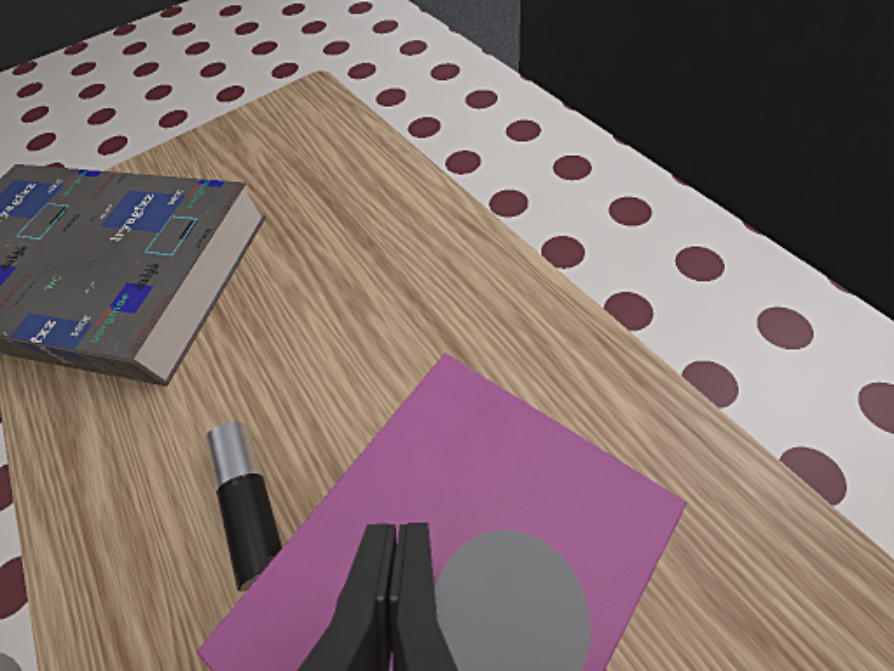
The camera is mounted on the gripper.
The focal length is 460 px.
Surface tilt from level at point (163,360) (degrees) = 89
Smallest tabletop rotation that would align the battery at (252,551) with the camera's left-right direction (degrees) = 63
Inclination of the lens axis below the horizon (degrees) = 58
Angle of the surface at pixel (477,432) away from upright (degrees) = 90
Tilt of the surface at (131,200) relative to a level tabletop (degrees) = 0
